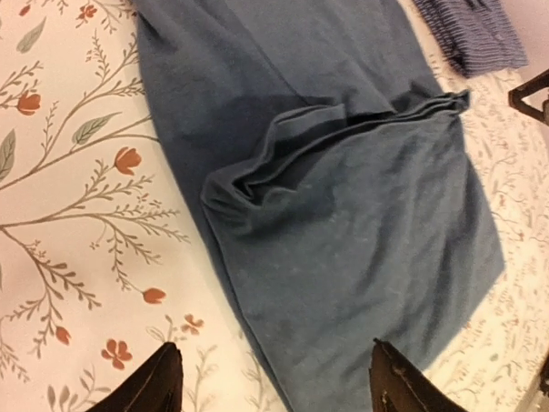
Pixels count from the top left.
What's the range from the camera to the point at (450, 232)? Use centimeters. The point at (450, 232) sits about 24.2 cm away.
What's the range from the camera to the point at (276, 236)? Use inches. It's roughly 6.9 in from the lens.
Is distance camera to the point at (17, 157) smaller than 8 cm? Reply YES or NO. NO
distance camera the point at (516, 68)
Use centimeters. Maybe 42.7 cm.
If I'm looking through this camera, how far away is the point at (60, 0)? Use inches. 5.7 in.
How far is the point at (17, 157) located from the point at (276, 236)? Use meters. 0.157 m
